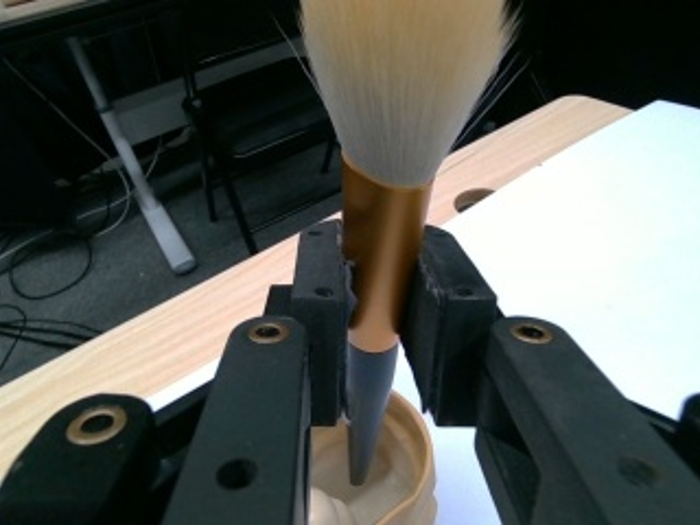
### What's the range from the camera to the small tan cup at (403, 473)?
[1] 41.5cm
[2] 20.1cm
2

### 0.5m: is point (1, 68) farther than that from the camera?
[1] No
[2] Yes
2

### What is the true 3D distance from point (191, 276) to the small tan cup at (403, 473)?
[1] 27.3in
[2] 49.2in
2

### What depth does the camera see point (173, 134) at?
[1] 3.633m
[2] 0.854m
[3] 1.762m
3

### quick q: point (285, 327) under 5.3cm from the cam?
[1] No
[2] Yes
1

